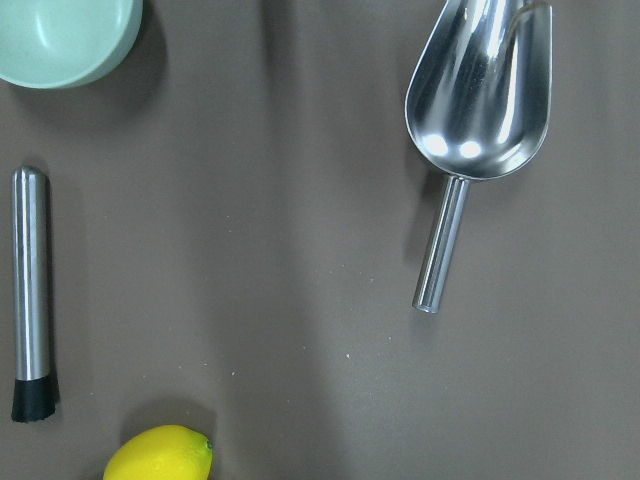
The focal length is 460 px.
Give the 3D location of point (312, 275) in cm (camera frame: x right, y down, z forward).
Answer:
(-0.7, 3.1, 38.1)

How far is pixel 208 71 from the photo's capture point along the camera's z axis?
37.3 cm

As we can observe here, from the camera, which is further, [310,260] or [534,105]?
[310,260]

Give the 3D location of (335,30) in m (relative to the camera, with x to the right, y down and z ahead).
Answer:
(0.011, -0.164, 0.364)

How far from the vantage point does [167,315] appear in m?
0.393

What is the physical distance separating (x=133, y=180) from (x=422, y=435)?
1.056 ft

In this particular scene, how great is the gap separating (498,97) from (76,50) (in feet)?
1.089

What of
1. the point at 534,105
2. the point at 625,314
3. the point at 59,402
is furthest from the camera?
the point at 59,402

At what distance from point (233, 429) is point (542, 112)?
1.150ft

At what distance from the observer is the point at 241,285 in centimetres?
38.6

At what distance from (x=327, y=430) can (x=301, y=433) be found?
2.2cm

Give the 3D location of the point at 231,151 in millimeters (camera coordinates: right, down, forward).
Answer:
(-73, -71, 377)

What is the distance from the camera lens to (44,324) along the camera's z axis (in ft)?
1.272

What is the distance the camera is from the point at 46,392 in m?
0.388

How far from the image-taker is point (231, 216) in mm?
382

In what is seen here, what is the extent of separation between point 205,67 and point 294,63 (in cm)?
7.2

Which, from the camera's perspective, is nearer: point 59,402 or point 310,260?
point 310,260

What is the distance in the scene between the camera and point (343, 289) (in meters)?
0.381

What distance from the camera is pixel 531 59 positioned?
0.331m

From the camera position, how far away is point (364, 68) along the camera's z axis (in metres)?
0.365

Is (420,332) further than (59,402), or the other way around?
(59,402)

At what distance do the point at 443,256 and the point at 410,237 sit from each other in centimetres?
5.5

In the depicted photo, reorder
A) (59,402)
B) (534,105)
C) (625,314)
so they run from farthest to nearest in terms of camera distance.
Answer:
1. (59,402)
2. (625,314)
3. (534,105)
